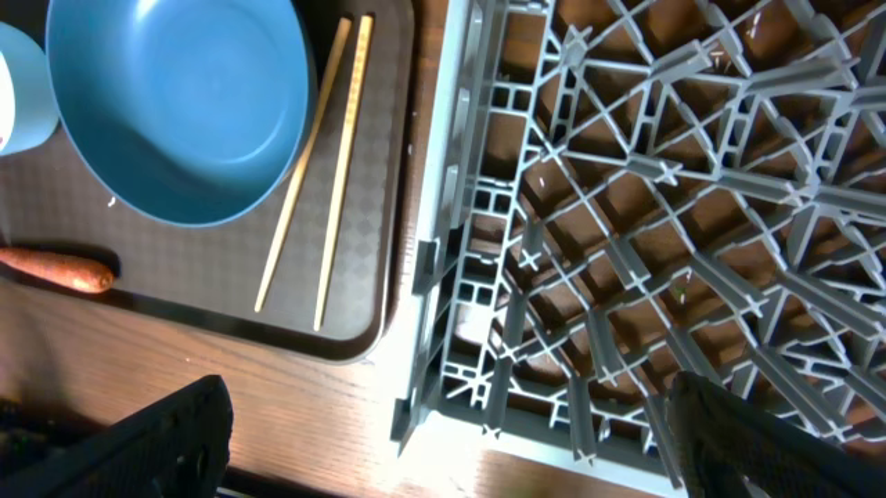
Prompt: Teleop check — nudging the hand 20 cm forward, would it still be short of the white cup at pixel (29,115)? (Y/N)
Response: Y

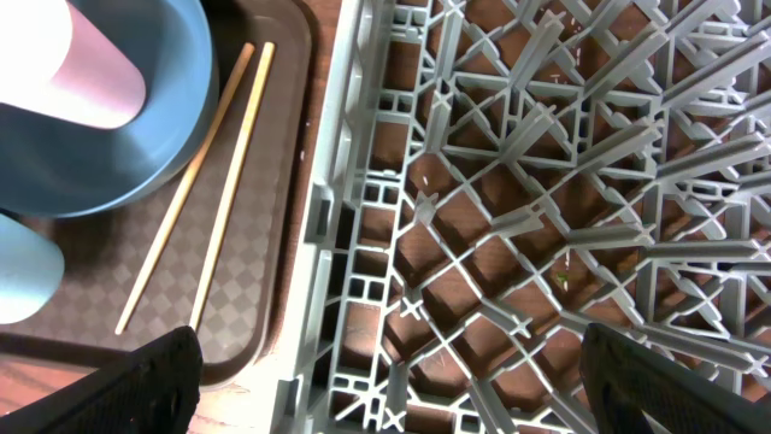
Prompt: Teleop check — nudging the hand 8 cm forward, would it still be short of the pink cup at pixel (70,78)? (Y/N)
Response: Y

